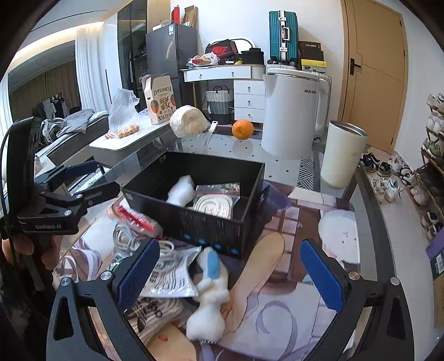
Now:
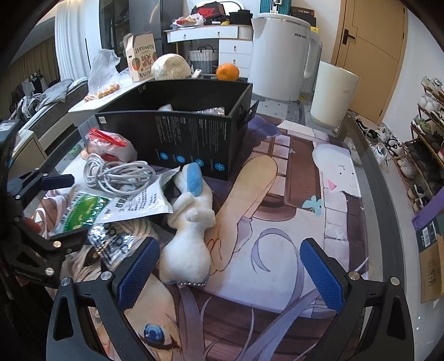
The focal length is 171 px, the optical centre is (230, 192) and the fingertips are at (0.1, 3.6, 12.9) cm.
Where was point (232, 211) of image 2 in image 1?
[243, 287]
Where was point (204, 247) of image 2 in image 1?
[220, 315]
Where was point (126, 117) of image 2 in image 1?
[152, 202]
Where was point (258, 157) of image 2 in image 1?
[268, 235]
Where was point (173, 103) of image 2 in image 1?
[192, 174]
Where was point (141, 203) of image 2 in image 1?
[171, 283]
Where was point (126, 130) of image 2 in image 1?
[152, 210]
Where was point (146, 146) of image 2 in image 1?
[171, 225]
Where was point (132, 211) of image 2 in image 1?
[165, 289]
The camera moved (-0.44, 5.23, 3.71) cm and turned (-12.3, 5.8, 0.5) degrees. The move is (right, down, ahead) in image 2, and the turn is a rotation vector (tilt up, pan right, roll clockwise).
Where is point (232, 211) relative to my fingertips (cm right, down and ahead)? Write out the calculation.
Match in image 1: (243, 287)
Lens distortion: too large to triangulate
Estimated depth ≈ 15.9 cm
Right of the camera = (x - centre x) * depth / focal length = (232 - 230) * 15.9 / 171 = 0.2 cm
Down from the camera = (y - centre y) * depth / focal length = (211 - 192) * 15.9 / 171 = 1.8 cm
Offset = (right, down, depth) - fingertips = (0.2, 1.8, 15.9) - (0.1, 3.6, 12.9) = (0.1, -1.8, 3.0) cm
Would the fingertips close on that exact spot? no
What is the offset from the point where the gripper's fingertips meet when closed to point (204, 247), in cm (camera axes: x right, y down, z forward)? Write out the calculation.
Match in image 1: (220, 315)
Lens distortion: too large to triangulate
Estimated depth ≈ 11.7 cm
Right of the camera ≈ -1.8 cm
Down from the camera ≈ 4.0 cm
Offset = (right, down, depth) - fingertips = (-1.8, 4.0, 11.7) - (0.1, 3.6, 12.9) = (-1.9, 0.4, -1.2) cm
Would the fingertips close on that exact spot? yes
